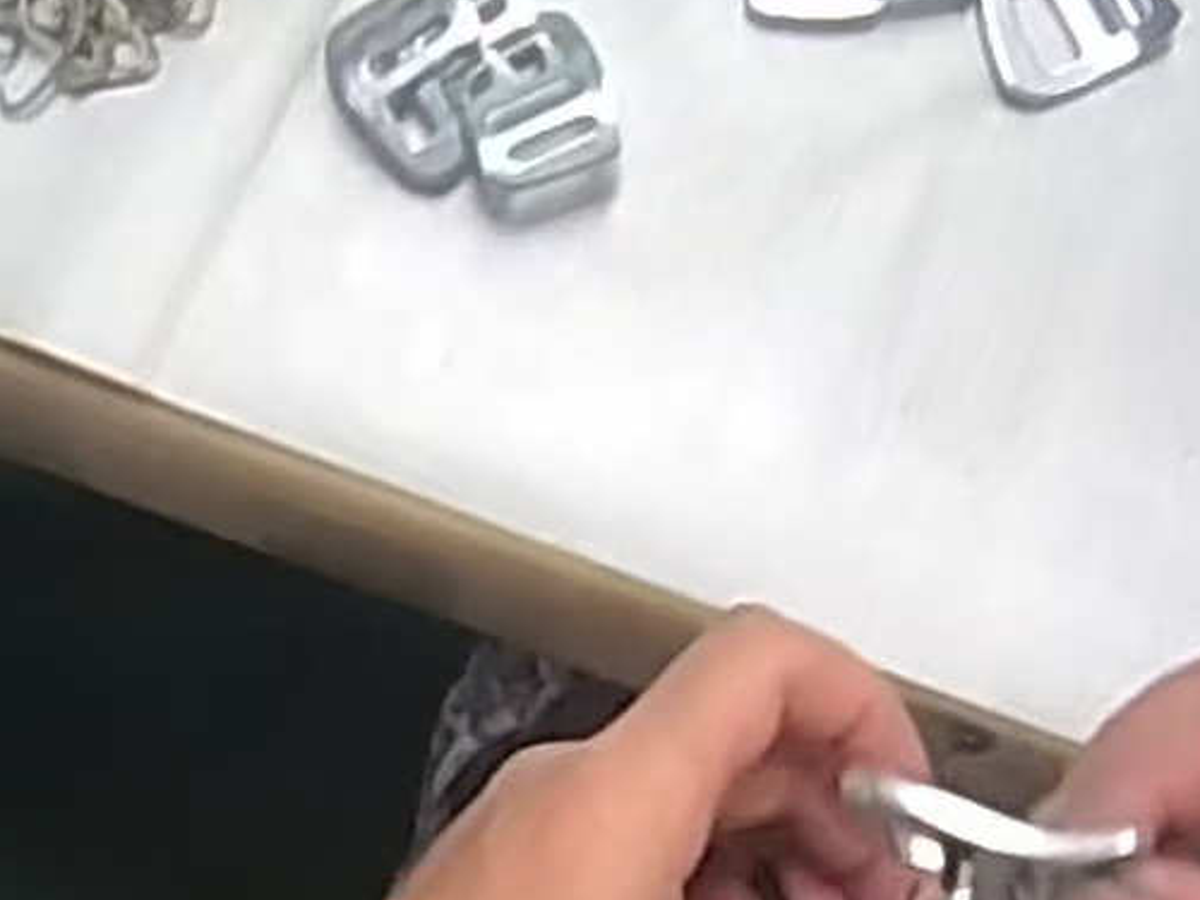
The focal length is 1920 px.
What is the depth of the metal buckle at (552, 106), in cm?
43.3
